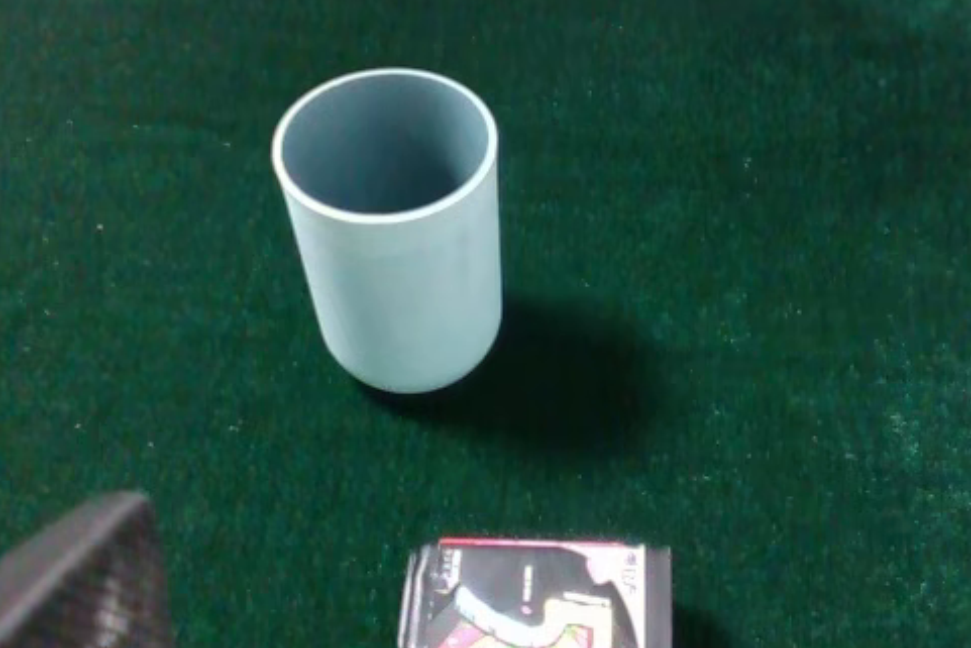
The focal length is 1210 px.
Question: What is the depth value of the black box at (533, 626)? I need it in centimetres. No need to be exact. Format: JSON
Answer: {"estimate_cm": 35}

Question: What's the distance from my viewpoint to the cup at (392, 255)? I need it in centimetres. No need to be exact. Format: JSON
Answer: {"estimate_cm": 38}

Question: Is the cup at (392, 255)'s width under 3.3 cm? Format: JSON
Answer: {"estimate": false}

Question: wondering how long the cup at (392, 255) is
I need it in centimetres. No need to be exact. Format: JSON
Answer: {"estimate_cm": 11}

